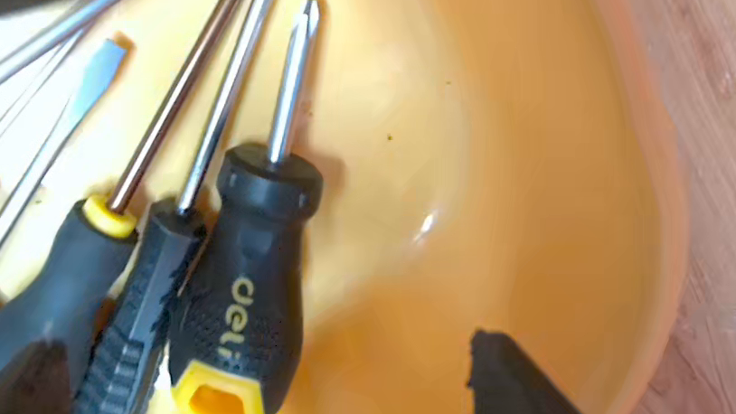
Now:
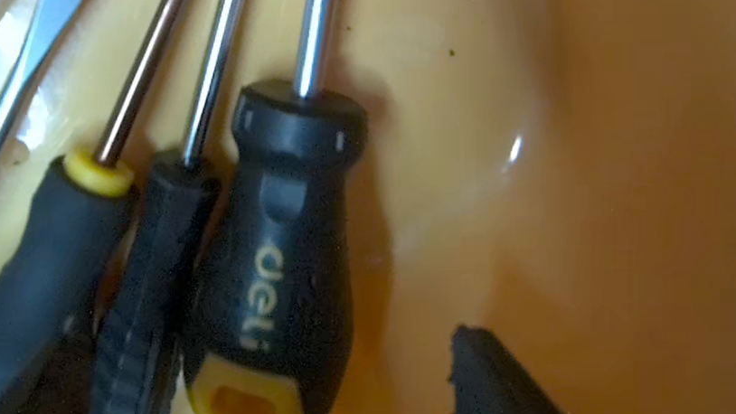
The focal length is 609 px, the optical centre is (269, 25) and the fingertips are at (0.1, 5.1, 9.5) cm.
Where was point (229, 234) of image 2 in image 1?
[211, 268]
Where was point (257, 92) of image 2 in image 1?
[239, 158]
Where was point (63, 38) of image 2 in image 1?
[92, 111]
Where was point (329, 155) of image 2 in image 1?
[292, 210]
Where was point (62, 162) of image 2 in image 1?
[82, 207]
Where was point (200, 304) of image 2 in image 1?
[186, 322]
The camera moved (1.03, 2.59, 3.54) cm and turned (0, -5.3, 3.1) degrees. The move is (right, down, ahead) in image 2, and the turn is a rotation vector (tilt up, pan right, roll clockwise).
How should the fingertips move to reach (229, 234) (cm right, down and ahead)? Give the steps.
Same point in image 1: (211, 268)
Lens distortion: small, but non-square pixels can throw off triangulation
Estimated depth ≈ 13.6 cm
Right of the camera ≈ -0.9 cm
Down from the camera ≈ 4.4 cm
Offset = (right, down, depth) − fingertips = (-0.9, 4.4, 13.6) − (0.1, 5.1, 9.5) = (-1.0, -0.7, 4.1) cm
Between the fingers? no
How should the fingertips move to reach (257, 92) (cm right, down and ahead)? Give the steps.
Same point in image 1: (239, 158)
Lens distortion: small, but non-square pixels can throw off triangulation
Estimated depth ≈ 13.9 cm
Right of the camera = (x − centre x) × depth ÷ focal length = (257 − 269) × 13.9 ÷ 609 = -0.3 cm
Down from the camera = (y − centre y) × depth ÷ focal length = (92 − 25) × 13.9 ÷ 609 = 1.5 cm
Offset = (right, down, depth) − fingertips = (-0.3, 1.5, 13.9) − (0.1, 5.1, 9.5) = (-0.4, -3.6, 4.4) cm
Between the fingers? no
